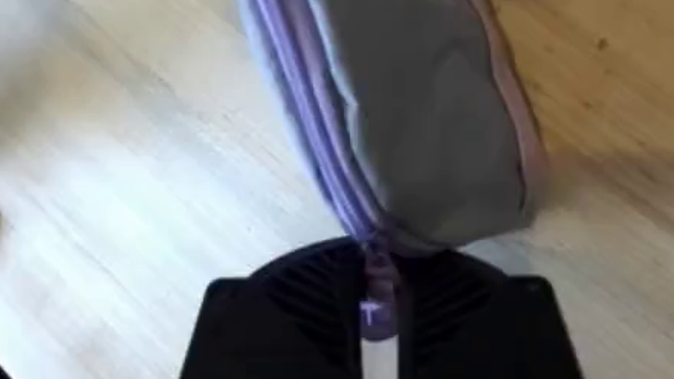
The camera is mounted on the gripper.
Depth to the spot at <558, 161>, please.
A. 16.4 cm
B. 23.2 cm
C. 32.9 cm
B

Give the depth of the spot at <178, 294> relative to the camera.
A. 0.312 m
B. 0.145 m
A

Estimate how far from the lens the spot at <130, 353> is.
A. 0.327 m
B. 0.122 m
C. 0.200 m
A

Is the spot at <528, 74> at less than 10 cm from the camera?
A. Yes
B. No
B

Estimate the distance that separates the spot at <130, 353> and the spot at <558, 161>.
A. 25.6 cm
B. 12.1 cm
A

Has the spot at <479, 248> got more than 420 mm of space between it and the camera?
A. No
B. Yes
A

